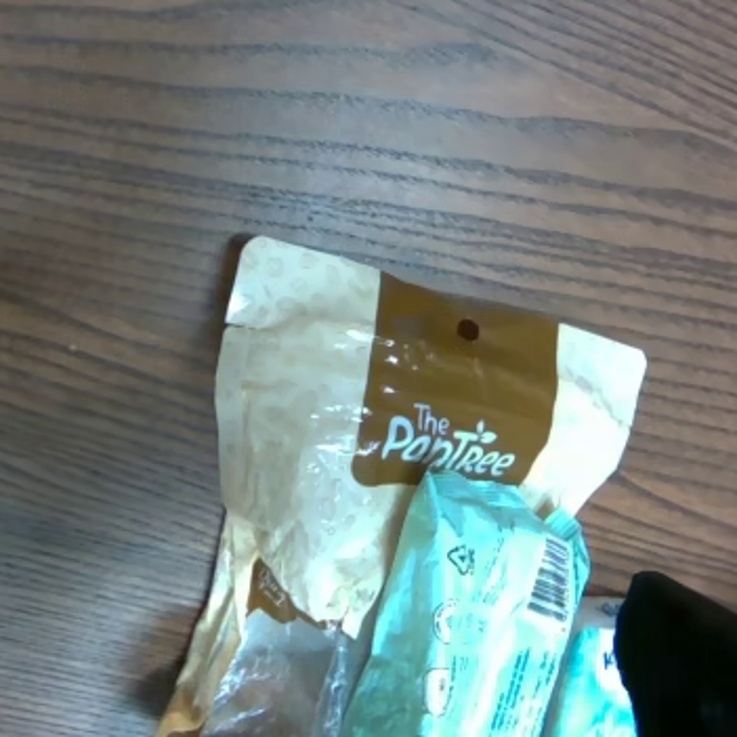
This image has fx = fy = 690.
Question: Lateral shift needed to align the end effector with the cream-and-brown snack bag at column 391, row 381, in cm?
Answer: right by 3.2

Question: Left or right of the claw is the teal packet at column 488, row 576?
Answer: right

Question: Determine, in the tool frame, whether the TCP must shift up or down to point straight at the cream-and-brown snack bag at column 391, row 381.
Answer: down

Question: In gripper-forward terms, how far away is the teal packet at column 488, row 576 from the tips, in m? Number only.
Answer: 0.082

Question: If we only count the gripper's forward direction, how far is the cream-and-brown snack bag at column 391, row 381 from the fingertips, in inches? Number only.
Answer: 4.2

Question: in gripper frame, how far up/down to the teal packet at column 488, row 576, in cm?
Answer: down by 7.3

